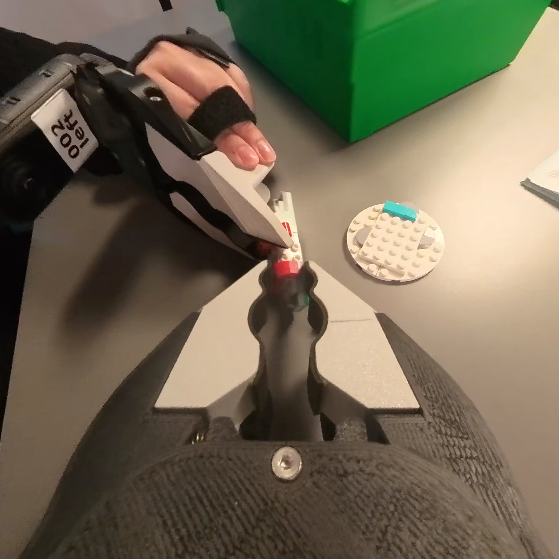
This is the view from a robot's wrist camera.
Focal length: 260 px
the spot at (116, 394) observed depth	68 millimetres
d_depth(the spot at (471, 172), the silver screw at (286, 465))	142 millimetres
camera-nearest of the spot at (26, 20) and the spot at (282, 410)	the spot at (282, 410)
more distant: the spot at (138, 415) or the spot at (88, 166)	the spot at (88, 166)
camera range to the spot at (339, 397)	66 millimetres
line length the silver screw at (286, 465) to the spot at (282, 410)	94 millimetres
